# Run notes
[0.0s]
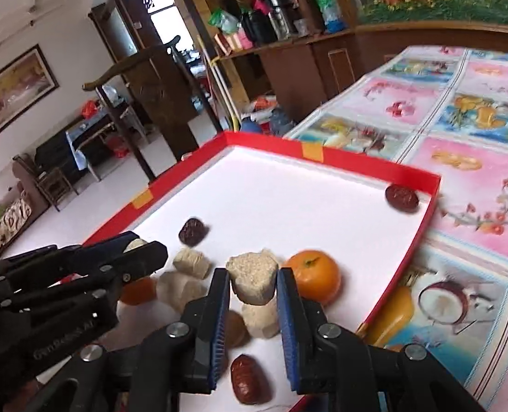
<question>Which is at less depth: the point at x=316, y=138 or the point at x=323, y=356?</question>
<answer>point at x=323, y=356</answer>
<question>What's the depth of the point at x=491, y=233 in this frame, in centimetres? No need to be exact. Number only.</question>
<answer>15</answer>
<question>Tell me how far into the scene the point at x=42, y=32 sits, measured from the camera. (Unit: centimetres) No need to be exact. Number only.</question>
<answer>306</answer>
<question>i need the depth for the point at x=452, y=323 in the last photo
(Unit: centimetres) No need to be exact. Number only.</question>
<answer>12</answer>
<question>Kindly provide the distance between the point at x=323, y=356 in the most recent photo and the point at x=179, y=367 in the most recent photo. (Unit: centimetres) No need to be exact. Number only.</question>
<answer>4</answer>
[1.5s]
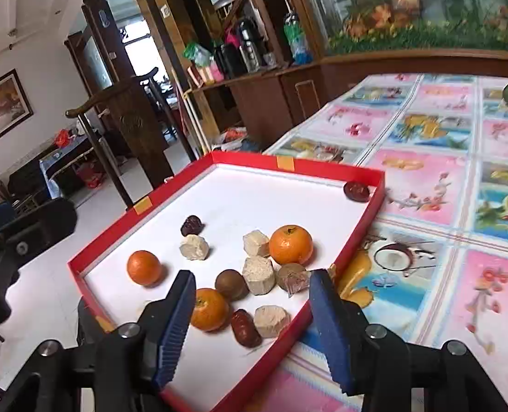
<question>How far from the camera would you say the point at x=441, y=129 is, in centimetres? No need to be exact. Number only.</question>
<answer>34</answer>
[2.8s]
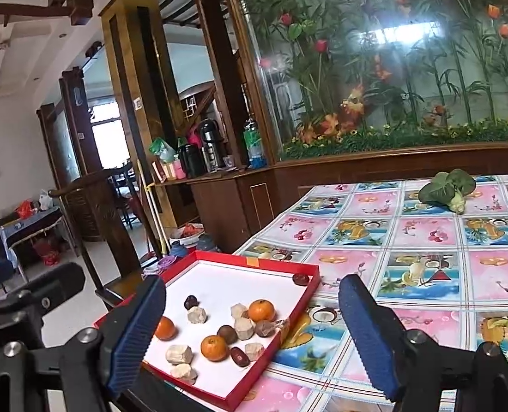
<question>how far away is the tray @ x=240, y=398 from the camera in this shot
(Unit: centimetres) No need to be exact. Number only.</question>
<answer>24</answer>
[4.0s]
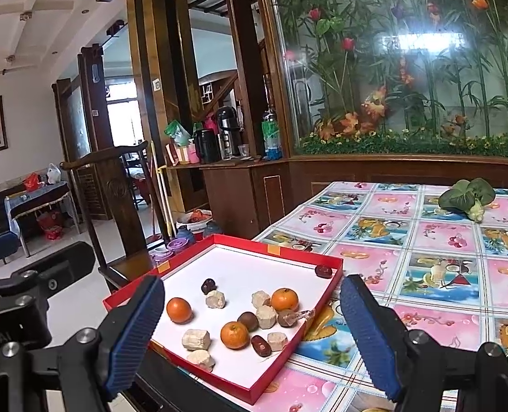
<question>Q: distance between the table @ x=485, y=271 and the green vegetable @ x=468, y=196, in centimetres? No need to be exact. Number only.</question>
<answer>24</answer>
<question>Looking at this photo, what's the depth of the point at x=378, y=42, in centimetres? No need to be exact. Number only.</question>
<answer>124</answer>
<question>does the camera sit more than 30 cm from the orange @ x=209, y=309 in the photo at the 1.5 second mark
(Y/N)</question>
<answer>N</answer>
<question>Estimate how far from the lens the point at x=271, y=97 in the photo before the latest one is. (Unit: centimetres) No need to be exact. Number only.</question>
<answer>168</answer>
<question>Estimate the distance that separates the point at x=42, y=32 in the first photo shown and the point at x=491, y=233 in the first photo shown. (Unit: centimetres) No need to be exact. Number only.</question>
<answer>552</answer>
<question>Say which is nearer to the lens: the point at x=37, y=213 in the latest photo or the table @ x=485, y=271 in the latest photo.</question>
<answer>table @ x=485, y=271 in the latest photo</answer>
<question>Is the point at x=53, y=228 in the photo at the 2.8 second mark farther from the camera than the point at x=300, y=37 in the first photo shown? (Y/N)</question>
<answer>Y</answer>
